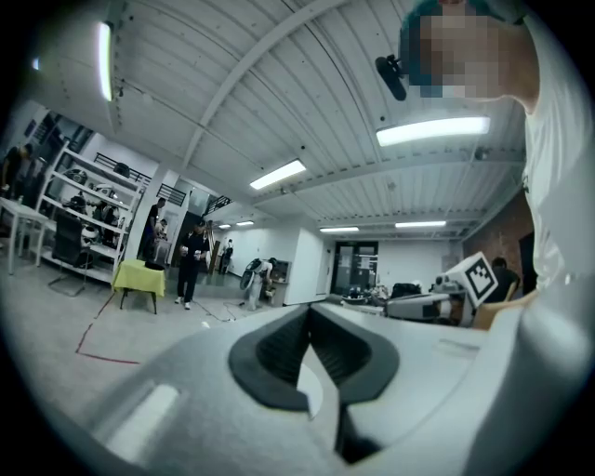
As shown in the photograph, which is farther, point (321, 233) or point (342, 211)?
point (321, 233)

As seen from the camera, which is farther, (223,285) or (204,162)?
(223,285)

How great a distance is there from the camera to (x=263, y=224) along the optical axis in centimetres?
565.2

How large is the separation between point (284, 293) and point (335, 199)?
3164 millimetres

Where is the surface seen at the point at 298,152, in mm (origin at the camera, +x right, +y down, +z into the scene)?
(-58, -1506, 2288)

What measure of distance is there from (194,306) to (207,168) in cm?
325.2

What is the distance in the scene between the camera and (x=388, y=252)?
522.0 cm

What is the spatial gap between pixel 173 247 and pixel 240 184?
3.75 metres

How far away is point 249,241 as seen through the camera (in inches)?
229.29

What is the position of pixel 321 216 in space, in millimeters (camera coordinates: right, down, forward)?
(673, -732, 4865)

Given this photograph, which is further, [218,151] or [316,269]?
[316,269]

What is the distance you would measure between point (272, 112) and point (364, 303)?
316.1 cm

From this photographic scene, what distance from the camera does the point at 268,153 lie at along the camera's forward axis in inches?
93.92

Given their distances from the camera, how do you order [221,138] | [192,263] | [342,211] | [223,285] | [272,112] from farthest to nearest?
1. [342,211]
2. [223,285]
3. [192,263]
4. [221,138]
5. [272,112]

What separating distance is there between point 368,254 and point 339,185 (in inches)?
149.36

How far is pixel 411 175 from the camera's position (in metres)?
2.17

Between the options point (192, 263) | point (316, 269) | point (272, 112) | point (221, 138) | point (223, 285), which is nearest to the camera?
point (272, 112)

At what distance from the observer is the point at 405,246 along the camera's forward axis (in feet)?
15.98

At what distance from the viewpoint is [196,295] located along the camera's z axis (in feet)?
9.65

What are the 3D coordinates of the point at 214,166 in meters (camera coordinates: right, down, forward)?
(-2.129, -1.701, 2.865)

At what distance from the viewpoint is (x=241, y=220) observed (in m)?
5.80

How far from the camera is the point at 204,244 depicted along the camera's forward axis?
8.653 feet

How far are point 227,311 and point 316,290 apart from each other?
11.551 ft
